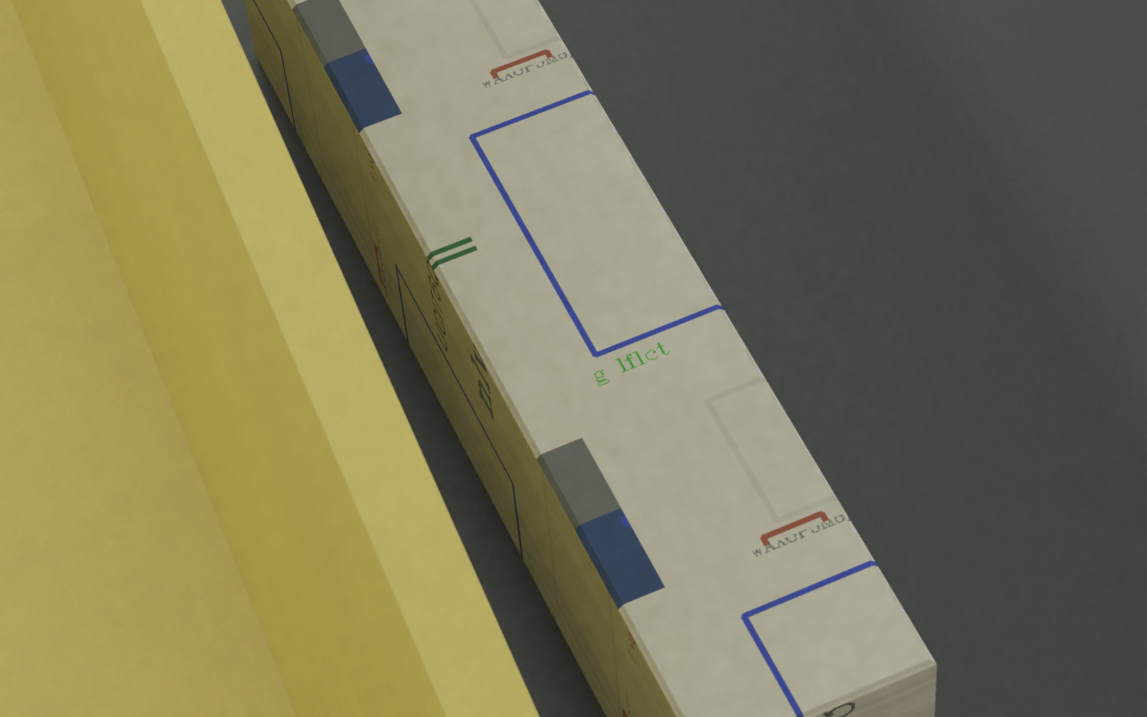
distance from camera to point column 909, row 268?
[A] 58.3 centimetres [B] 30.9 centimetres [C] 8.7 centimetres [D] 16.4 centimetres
A
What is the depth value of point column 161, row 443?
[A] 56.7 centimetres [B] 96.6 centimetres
A
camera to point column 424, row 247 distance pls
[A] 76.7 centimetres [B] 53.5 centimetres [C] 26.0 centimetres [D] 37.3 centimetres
B
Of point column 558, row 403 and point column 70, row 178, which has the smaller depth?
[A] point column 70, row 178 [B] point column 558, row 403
B
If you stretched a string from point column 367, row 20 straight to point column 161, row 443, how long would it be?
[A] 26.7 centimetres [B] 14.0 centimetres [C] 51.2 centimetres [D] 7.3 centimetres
D
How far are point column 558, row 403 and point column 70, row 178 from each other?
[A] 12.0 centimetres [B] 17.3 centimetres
A
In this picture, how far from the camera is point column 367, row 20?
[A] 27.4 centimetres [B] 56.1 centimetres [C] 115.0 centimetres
B
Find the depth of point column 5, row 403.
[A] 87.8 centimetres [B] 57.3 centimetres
B
